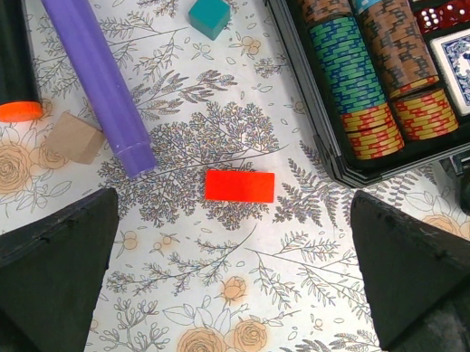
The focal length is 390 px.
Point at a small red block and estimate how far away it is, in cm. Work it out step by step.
Pixel: (239, 185)
Edges: (204, 184), (275, 188)
Size in pixels = √((275 − 204)² + (188 − 184)²) = 71 px
Real size ≈ 5.6 cm
Depth = focal length × real size / size in pixels = 390 × 5.6 / 71 = 30.8 cm
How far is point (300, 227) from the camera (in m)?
0.32
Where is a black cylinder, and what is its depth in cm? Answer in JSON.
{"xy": [0, 16], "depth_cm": 30.6}
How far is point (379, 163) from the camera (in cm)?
28.5
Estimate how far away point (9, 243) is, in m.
0.09
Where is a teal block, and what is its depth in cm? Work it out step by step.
Pixel: (210, 14)
Edges: (194, 3), (226, 26)
Size in pixels = √((226 − 194)² + (26 − 3)²) = 39 px
Real size ≈ 3.1 cm
Depth = focal length × real size / size in pixels = 390 × 3.1 / 39 = 31.0 cm
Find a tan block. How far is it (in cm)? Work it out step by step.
Pixel: (74, 137)
Edges: (53, 127), (99, 151)
Size in pixels = √((99 − 53)² + (151 − 127)²) = 52 px
Real size ≈ 3.8 cm
Depth = focal length × real size / size in pixels = 390 × 3.8 / 52 = 28.5 cm
